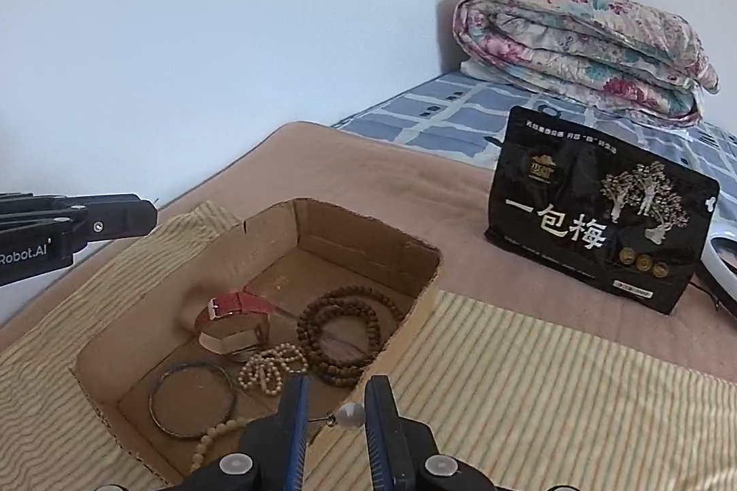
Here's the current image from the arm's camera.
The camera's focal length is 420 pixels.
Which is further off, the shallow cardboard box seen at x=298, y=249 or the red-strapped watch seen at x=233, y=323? the shallow cardboard box
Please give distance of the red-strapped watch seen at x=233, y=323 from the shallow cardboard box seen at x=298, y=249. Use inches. 5.5 inches
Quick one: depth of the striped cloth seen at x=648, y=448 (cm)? 23.0 centimeters
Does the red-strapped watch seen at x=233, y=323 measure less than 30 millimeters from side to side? no
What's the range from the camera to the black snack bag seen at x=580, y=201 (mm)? 356 millimeters
